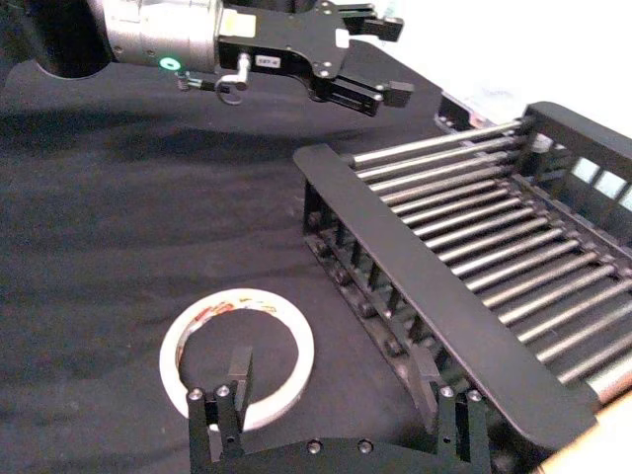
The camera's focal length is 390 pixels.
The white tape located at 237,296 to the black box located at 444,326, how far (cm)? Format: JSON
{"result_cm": 14.7}
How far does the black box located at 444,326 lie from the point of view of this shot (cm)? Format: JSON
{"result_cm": 16.8}
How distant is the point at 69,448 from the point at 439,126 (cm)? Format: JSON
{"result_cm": 48.9}
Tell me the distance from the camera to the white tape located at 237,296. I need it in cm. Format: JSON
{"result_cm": 26.5}
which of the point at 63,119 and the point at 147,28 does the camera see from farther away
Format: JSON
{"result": "point at 63,119"}
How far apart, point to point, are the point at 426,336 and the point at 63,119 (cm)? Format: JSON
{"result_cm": 46.4}
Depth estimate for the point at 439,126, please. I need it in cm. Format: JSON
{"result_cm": 50.2}
